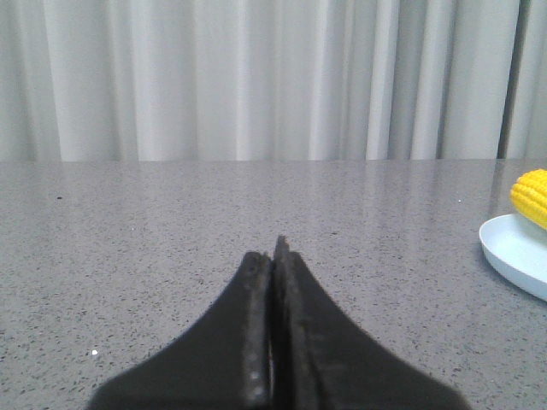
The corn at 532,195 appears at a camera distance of 40 centimetres.
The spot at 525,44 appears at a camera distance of 73 centimetres.
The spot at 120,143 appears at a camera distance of 77 centimetres.
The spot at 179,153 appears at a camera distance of 76 centimetres.
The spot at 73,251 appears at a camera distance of 39 centimetres.
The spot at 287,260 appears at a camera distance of 11 centimetres.
